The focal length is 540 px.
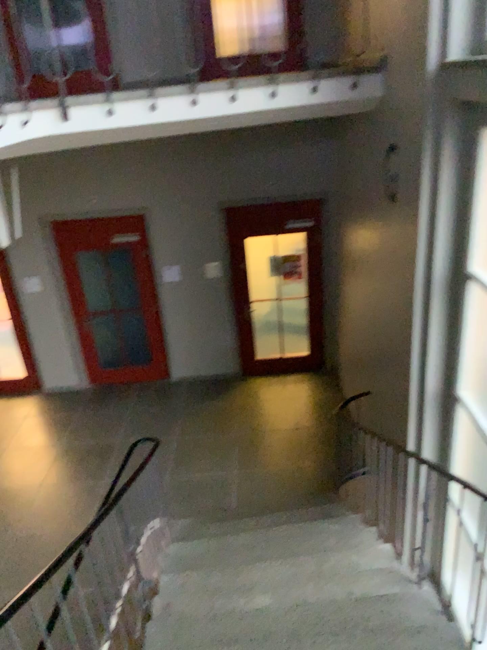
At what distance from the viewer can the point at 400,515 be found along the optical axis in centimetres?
387

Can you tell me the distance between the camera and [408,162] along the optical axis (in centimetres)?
331

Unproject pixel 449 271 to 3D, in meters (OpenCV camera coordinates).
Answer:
(1.30, -0.29, 3.37)

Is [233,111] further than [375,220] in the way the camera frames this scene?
No

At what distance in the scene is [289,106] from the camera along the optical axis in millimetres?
3900

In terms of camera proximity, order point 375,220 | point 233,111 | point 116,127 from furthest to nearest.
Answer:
point 375,220 → point 233,111 → point 116,127

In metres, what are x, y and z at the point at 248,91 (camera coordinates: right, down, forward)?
(0.04, -1.61, 3.82)

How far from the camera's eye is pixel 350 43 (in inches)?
145

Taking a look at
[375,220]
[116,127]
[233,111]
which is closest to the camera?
[116,127]

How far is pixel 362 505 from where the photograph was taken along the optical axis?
4438 millimetres

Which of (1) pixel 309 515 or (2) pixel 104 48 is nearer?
(2) pixel 104 48

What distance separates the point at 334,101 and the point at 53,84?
6.37 ft

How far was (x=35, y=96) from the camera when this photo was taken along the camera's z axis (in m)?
3.25

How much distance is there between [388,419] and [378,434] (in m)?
0.18

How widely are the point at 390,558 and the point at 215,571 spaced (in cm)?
118

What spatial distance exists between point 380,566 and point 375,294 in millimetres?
2303

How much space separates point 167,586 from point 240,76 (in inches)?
135

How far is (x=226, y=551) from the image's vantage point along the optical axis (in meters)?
4.02

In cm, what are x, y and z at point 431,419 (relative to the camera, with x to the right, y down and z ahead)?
(130, 70, 370)

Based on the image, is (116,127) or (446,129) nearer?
(446,129)

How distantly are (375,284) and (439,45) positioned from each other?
7.32 feet

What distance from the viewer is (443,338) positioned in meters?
3.54

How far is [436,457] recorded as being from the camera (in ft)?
12.3
